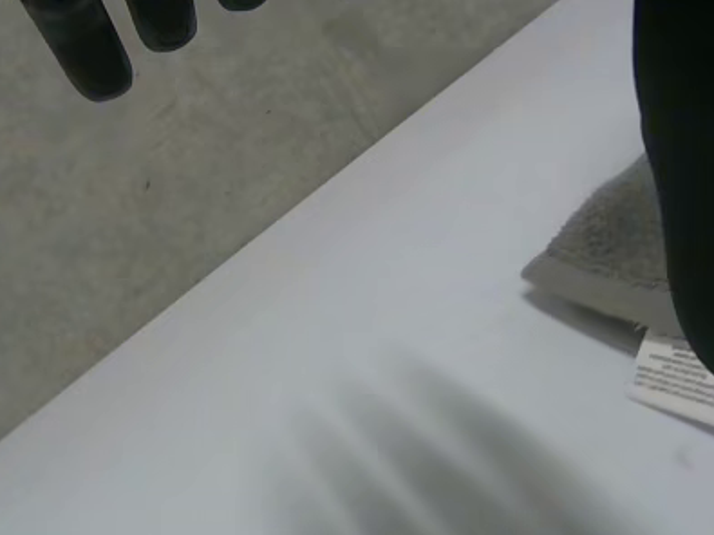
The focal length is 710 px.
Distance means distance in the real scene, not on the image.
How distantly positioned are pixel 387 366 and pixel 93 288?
38.5 cm

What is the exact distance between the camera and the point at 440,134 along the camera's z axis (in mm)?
610

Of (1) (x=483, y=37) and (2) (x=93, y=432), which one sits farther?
(1) (x=483, y=37)

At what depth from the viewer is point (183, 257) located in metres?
0.67

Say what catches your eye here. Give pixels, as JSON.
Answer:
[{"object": "white label", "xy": [687, 387]}]

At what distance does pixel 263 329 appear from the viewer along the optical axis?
1.594ft

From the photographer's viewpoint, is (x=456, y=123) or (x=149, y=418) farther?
(x=456, y=123)

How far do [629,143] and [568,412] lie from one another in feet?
0.66

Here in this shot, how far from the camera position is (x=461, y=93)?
0.68 metres

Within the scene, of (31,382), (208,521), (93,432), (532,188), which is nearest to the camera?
(208,521)

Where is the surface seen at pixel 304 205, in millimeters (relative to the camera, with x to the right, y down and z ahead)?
(-50, -60, 683)

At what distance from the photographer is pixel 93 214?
24.89 inches

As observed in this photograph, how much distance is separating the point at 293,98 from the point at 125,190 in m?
0.18

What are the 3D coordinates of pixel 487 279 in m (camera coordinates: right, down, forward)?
(0.067, 0.006, 0.365)

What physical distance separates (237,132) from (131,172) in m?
0.10

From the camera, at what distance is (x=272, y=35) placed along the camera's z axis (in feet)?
2.16

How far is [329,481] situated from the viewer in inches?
12.08

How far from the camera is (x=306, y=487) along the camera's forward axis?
314 millimetres
